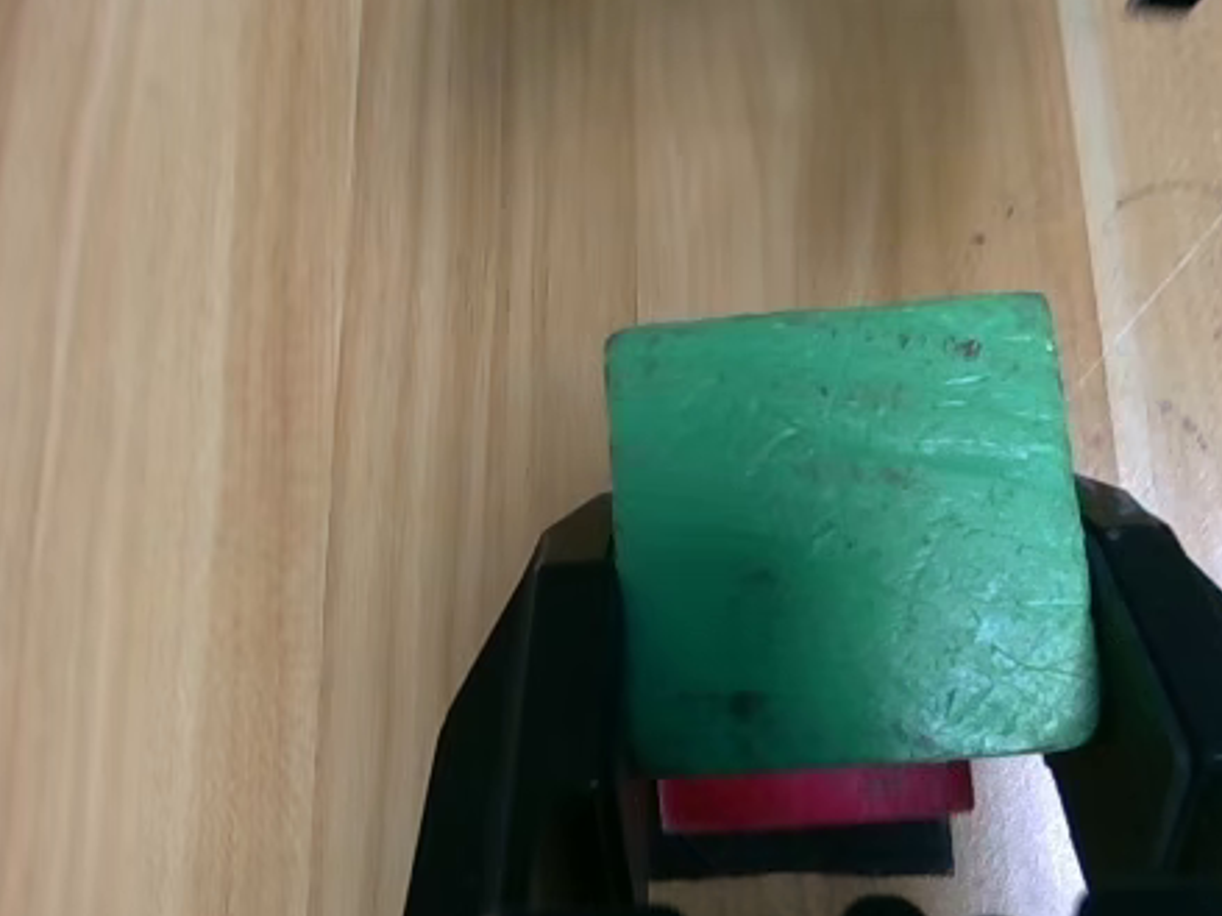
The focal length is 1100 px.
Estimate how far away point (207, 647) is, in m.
0.197
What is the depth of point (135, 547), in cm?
20.4
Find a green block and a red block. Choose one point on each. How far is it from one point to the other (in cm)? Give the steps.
Green block: pixel (855, 563), depth ≈ 10.0 cm
Red block: pixel (800, 800), depth ≈ 10.2 cm
Difference across the image ≈ 2.3 cm
Depth difference = 10.2 - 10.0 = 0.2 cm
Distance = √(difference across the image² + depth difference²) = √(2.3² + 0.2²) = 2.3 cm
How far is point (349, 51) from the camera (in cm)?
22.3
